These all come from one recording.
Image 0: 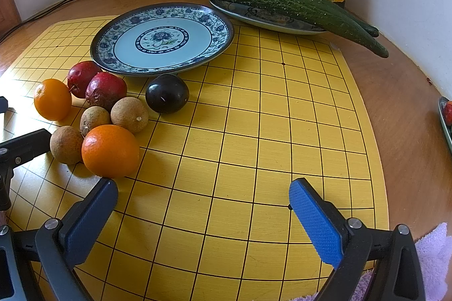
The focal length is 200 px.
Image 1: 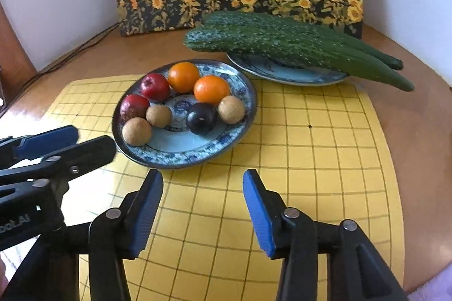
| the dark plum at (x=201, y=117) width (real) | 2.7 centimetres |
